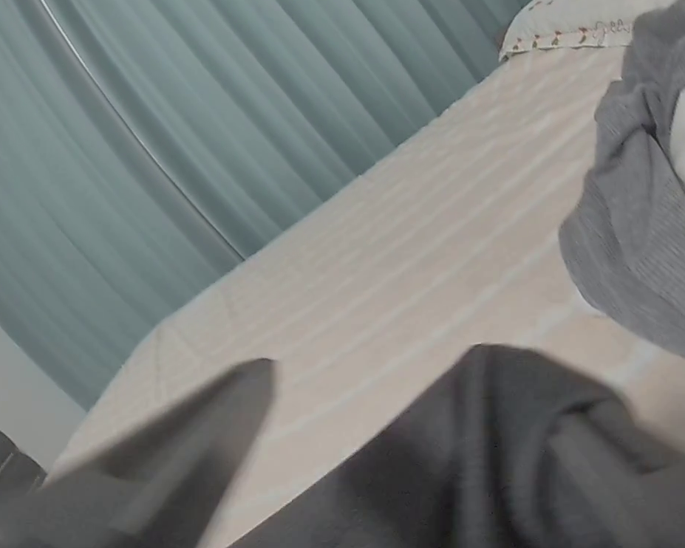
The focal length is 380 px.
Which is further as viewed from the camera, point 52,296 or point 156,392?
point 52,296

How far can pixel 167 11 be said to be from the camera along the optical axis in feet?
3.799

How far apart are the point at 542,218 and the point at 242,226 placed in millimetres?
1372

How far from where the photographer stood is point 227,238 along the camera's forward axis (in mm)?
1591

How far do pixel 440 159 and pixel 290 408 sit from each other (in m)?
0.523

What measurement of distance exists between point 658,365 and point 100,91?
1805 millimetres

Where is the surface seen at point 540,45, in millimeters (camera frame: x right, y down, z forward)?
(477, -521, 726)

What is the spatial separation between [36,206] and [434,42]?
1.962 metres

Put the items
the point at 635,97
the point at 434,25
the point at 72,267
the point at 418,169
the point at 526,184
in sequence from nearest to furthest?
the point at 635,97 → the point at 526,184 → the point at 418,169 → the point at 434,25 → the point at 72,267

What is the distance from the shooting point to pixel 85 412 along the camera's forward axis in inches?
88.91

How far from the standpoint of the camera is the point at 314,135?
4.543ft

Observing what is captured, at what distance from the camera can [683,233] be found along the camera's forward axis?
161 millimetres

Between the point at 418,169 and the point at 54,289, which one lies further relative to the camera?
the point at 54,289

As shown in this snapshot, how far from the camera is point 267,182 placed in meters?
1.484

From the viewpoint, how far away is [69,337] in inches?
77.07

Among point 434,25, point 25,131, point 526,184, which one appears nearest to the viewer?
point 526,184

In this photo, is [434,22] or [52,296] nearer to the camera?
[434,22]

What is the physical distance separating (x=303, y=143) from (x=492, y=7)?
3.017ft

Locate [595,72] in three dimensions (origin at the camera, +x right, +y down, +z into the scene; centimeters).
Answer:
(41.2, -30.3, 47.8)

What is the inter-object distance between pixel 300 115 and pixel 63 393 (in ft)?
7.450

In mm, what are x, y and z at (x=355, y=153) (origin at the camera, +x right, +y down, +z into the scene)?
(45, -452, 1414)

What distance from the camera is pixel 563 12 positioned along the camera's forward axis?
598 mm

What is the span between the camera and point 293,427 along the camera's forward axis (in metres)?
0.411
